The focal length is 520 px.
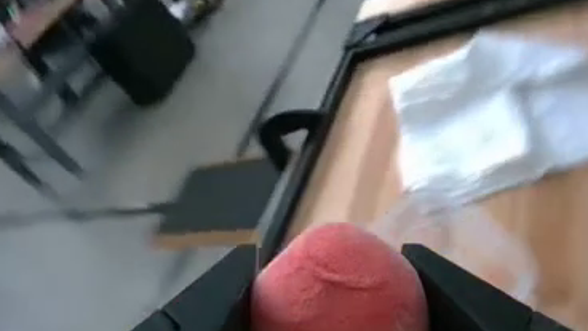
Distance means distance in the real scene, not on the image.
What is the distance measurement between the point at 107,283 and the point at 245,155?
870 mm

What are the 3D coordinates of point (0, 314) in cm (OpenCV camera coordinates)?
(-154.7, 78.4, 267.7)

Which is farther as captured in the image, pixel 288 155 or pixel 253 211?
pixel 253 211

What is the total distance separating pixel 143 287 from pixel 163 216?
425 mm

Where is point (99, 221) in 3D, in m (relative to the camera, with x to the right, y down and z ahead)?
(-1.078, 0.312, 2.854)

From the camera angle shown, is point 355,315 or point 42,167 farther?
point 42,167

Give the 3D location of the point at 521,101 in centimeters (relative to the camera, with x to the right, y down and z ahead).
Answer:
(22.2, -6.2, 50.6)

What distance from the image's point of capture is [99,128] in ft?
12.906

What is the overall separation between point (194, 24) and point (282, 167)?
13.186 feet

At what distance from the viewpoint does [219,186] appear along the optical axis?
244.6cm

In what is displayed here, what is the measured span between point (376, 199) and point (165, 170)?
2471 mm

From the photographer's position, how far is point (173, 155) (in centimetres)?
295.1

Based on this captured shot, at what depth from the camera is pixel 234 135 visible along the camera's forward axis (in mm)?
2741

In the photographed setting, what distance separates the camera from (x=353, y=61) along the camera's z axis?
732mm

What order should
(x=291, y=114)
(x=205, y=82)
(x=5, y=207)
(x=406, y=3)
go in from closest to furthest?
1. (x=291, y=114)
2. (x=406, y=3)
3. (x=205, y=82)
4. (x=5, y=207)

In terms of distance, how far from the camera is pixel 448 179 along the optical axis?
476 mm

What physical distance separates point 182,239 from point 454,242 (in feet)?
6.462

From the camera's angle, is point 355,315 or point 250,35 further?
point 250,35

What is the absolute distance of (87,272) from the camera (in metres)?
2.523

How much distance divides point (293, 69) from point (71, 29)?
5.790 ft

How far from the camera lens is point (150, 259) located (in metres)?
2.303

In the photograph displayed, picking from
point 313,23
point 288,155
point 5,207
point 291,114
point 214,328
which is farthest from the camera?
point 5,207

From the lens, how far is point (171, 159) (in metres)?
2.930
